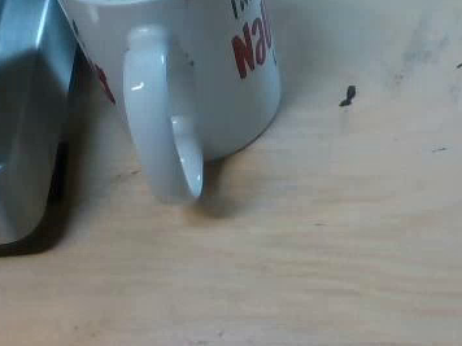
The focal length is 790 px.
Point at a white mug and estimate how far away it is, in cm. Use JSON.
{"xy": [177, 36], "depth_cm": 29.4}
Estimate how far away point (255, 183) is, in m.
0.35
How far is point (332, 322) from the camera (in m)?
0.30
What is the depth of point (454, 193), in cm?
32.4
